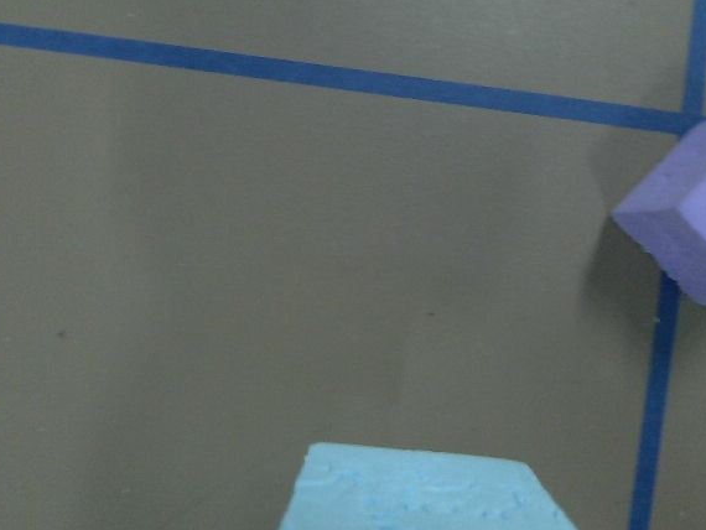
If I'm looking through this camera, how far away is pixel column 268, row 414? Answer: Roughly 26.8 centimetres.
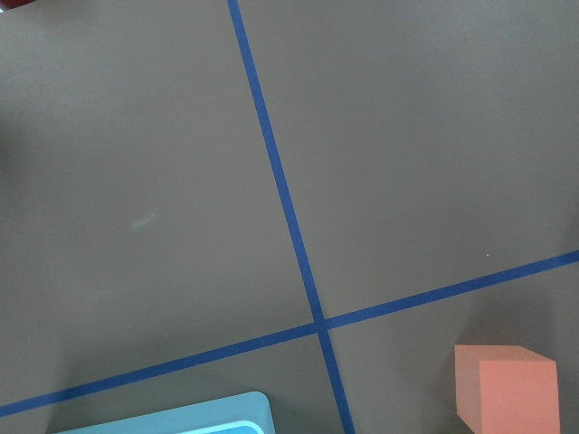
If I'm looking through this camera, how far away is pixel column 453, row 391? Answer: Roughly 38.9 centimetres.
